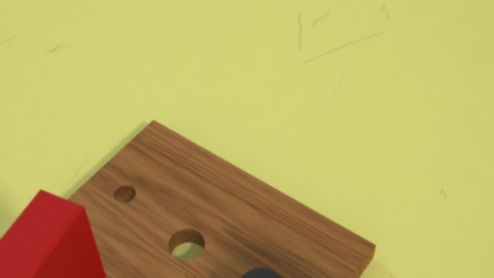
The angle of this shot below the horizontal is 49°.
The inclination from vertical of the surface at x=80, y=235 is 0°.
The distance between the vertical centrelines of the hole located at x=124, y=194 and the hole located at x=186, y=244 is 1.3 inches.
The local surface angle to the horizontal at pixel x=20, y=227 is 0°.
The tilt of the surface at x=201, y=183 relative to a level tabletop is 0°.
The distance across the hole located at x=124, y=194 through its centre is 0.3 inches.
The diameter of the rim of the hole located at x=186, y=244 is 0.5 inches.
